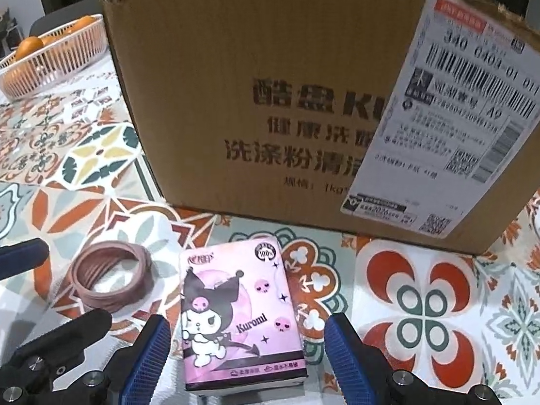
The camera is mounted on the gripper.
What gripper opening do I need for the pink Kuromi tissue pack at [237, 320]? (Unit: m) Just the number. Answer: 0.049
How far does the pink Kuromi tissue pack at [237, 320] lie from the point of view of this shot? (Unit: m) Just the number. Answer: 0.125
what depth is the cardboard box at [224, 46] at
(Unit: m) Just the number. Answer: 0.097
